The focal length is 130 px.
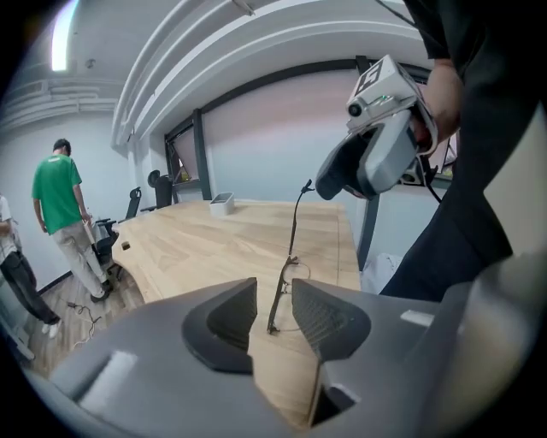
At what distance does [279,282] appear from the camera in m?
0.178

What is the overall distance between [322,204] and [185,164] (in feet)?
7.077

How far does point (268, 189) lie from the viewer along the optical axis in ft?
3.949

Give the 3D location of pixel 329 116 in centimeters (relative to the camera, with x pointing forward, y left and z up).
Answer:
(77.6, -43.5, 74.9)

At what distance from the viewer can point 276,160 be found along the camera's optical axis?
1077 mm

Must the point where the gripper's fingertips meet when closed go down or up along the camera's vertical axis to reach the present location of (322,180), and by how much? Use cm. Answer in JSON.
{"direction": "up", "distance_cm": 8.9}

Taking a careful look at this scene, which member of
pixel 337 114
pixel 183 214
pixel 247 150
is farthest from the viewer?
pixel 247 150

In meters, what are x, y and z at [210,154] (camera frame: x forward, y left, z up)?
(1.387, 0.738, 0.750)

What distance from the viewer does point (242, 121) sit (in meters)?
1.089

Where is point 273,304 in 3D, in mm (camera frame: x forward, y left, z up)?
(144, -3, -111)

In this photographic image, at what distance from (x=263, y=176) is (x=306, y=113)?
0.658 meters

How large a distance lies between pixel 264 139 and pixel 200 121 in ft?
3.099

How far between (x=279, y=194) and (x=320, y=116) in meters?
0.731

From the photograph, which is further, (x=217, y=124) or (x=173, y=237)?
(x=217, y=124)

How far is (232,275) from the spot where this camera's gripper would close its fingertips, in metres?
0.120

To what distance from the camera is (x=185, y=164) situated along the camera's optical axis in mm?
1747

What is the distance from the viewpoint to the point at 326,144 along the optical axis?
860 millimetres

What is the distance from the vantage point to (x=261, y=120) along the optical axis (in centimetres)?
100.9

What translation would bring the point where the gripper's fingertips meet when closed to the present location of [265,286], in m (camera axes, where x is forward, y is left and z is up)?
(0.063, 0.017, -0.048)

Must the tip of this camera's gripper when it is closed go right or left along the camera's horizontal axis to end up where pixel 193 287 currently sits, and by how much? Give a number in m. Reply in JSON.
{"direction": "left", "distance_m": 0.131}

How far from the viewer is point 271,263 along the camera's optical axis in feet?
0.731

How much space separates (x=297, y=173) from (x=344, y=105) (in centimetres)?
64.9

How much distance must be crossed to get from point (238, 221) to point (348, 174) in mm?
381

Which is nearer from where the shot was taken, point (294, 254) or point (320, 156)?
point (294, 254)

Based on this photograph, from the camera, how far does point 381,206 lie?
2.533 feet

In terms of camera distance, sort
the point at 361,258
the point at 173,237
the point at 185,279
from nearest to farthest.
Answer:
the point at 185,279 → the point at 173,237 → the point at 361,258
